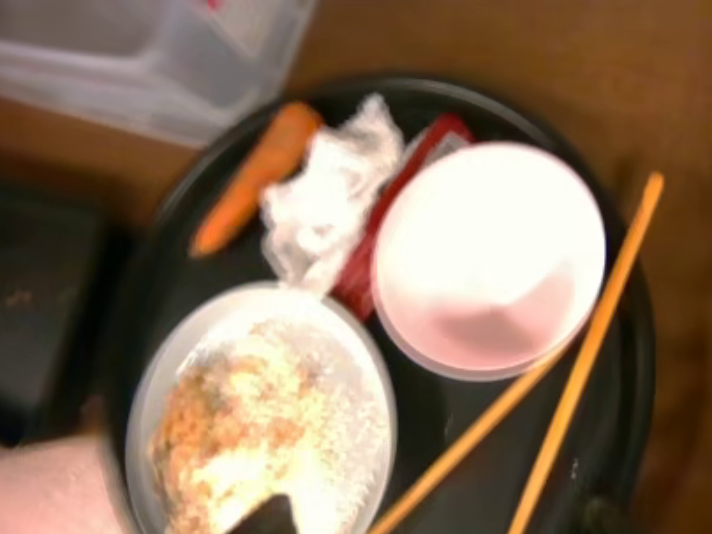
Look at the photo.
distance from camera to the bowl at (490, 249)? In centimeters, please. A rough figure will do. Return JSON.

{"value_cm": 34}

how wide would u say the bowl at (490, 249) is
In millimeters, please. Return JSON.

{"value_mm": 120}

